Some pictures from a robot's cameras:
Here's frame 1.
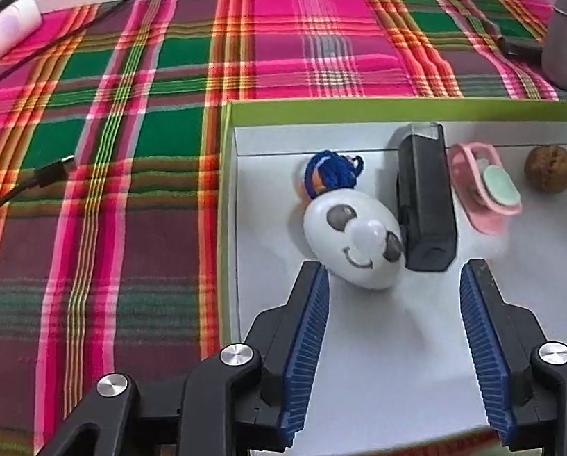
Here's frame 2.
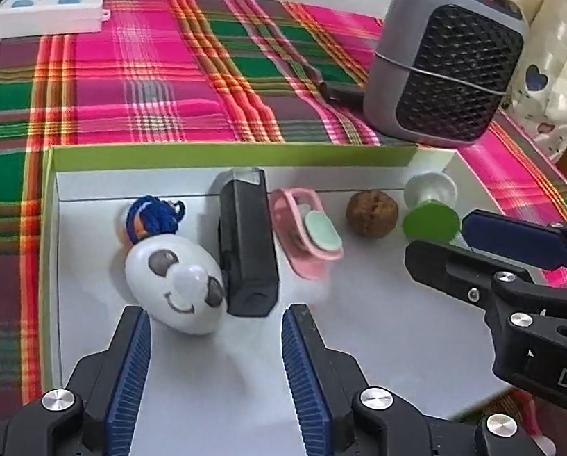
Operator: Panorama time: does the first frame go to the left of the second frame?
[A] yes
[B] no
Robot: A
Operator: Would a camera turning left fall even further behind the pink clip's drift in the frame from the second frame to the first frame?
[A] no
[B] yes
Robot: B
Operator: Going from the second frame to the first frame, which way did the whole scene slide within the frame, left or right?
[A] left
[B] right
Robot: B
